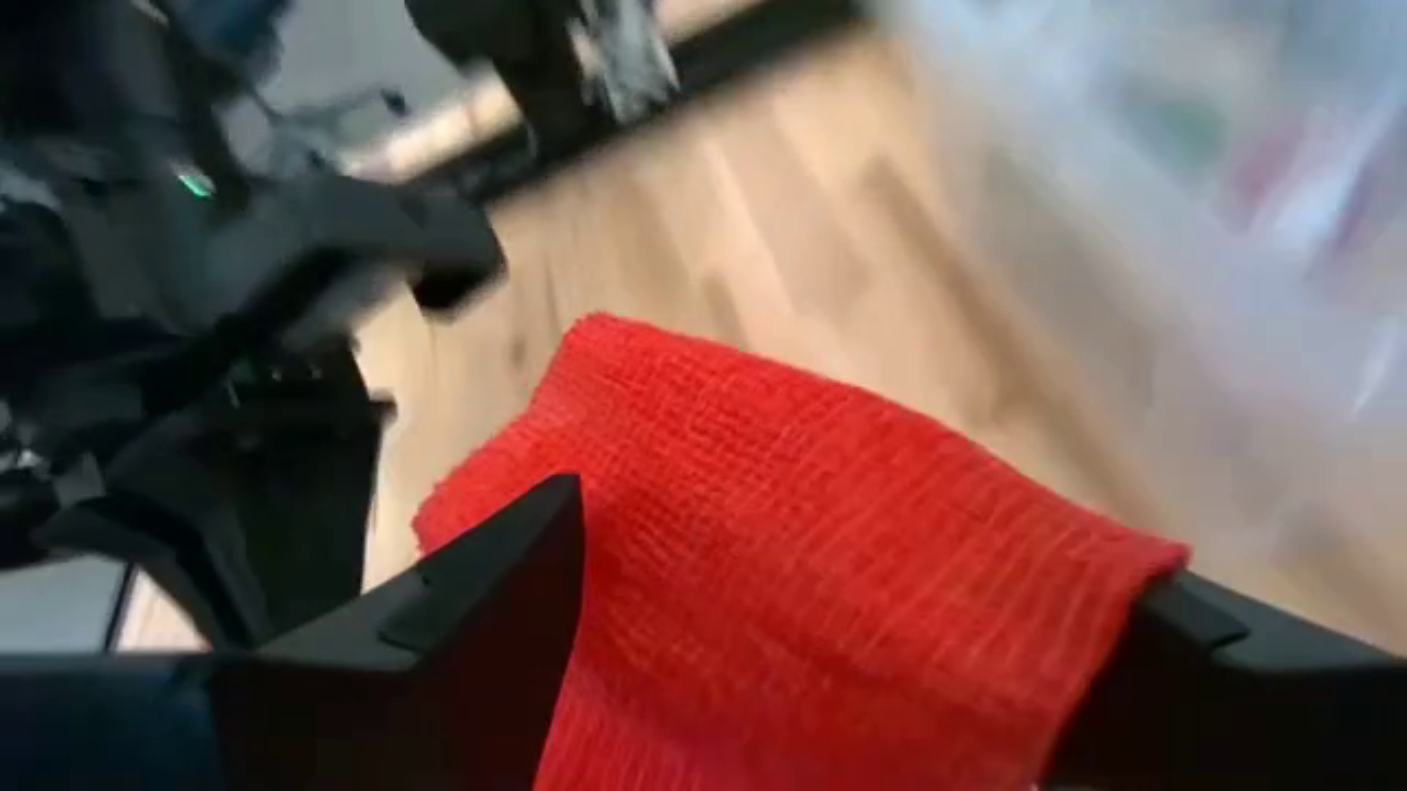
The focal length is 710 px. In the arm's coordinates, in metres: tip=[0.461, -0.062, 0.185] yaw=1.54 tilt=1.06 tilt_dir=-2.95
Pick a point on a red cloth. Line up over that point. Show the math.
Red cloth: pixel (858, 605)
Going straight down, the gripper lands at: (769, 510)
Gap right in the picture ≈ 0.013 m
Gap up in the picture ≈ -0.021 m
Picture right, in the arm's axes = (cos(yaw), sin(yaw)) = (cos(1.54), sin(1.54)) = (0.031, 1.000)
Picture up, in the arm's axes = (-sin(yaw), cos(yaw)) = (-1.000, 0.031)
Move = gap right · picture right + gap up · picture up = 0.013 · (0.031, 1.000) + (-0.021) · (-1.000, 0.031) = (0.021, 0.012) m
Target = tip + move = (0.461, -0.062) + (0.021, 0.012) = (0.482, -0.050) m
Distance to move = √(0.021² + 0.012²) = 0.024 m
Lined up before the move (within 0.02 m)? 0.024 ≥ 0.02, so no
